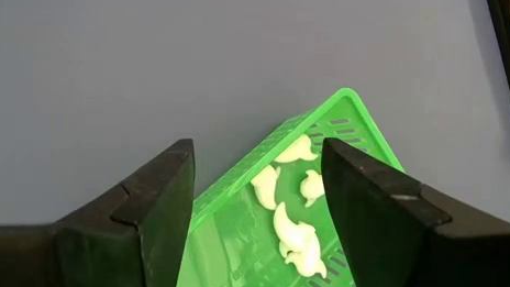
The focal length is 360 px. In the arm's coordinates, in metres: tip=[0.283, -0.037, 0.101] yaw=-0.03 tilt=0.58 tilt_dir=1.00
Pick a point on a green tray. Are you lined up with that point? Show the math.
Green tray: at (316, 210)
Going straight down, the gripper lands at: (181, 152)
Error right in the image ≈ 0.091 m
Error up in the image ≈ -0.038 m
Image right, in the arm's axes = (cos(yaw), sin(yaw)) = (cos(-0.03), sin(-0.03)) = (1.000, -0.030)
Image up, in the arm's axes = (-sin(yaw), cos(yaw)) = (0.030, 1.000)
Move = error right × image right + error up × image up = 0.091 × (1.000, -0.030) + (-0.038) × (0.030, 1.000) = (0.090, -0.041) m
New position = tip + move = (0.283, -0.037) + (0.090, -0.041) = (0.373, -0.078) m
Length of the move = √(0.090² + (-0.041)²) = 0.099 m
Lined up (within 0.02 m)? 0.099 ≥ 0.02, so no
